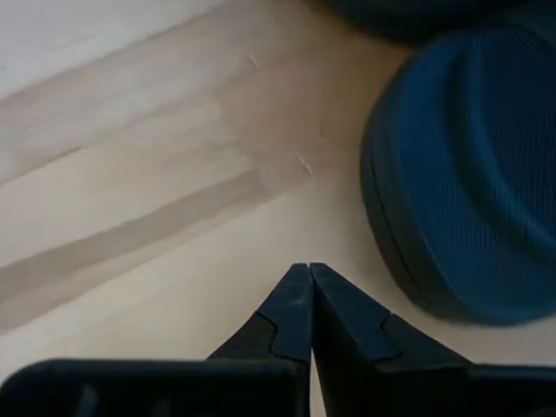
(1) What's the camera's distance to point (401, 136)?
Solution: Somewhere near 119 mm.
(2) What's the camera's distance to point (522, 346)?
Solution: Somewhere near 138 mm.
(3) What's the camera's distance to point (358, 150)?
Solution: Somewhere near 149 mm.
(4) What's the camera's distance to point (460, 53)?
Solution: Somewhere near 126 mm.
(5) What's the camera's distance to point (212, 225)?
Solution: Somewhere near 135 mm.
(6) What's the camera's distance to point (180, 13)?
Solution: Somewhere near 152 mm.
